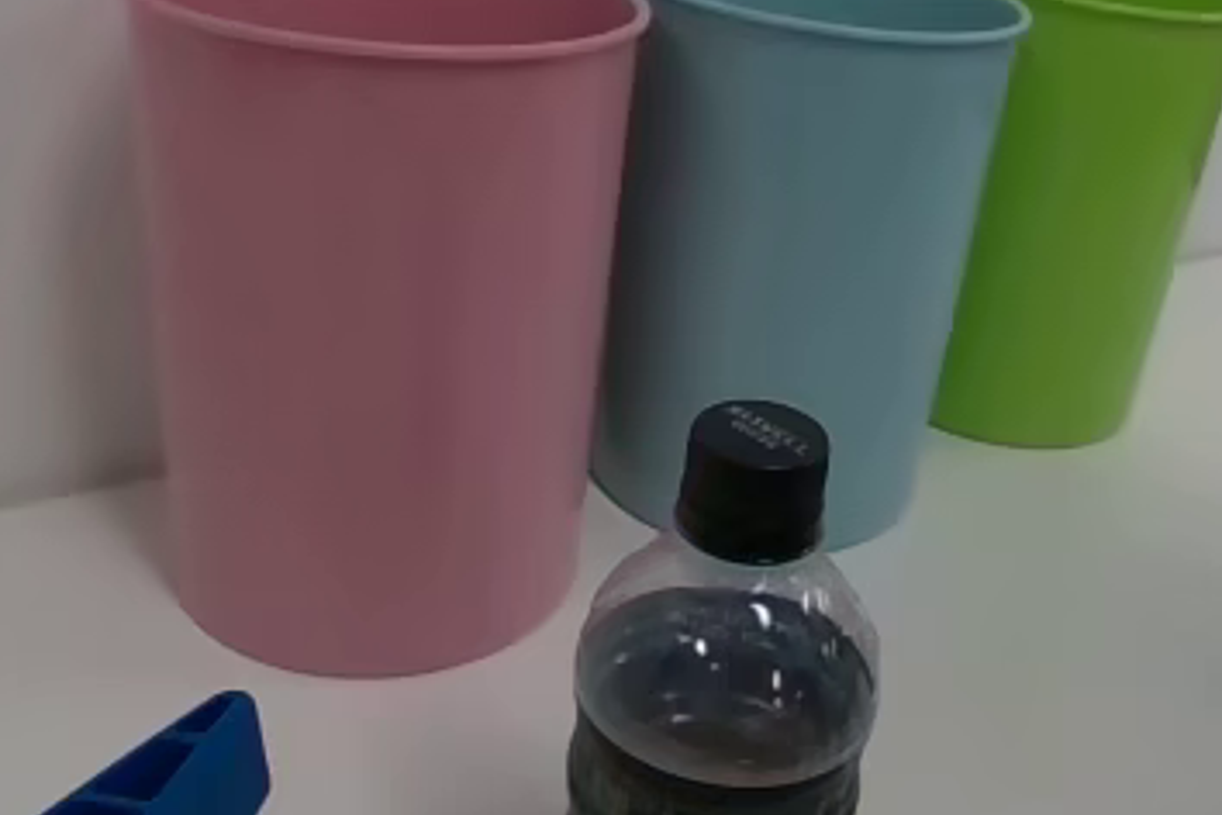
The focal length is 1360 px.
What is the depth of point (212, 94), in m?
0.380
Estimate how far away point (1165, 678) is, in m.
0.529
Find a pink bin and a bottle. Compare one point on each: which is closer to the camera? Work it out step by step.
Pink bin: at (374, 302), depth: about 40.9 cm
Bottle: at (716, 782), depth: about 28.2 cm
Depths: 28.2 < 40.9
Closer: bottle
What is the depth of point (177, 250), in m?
0.412
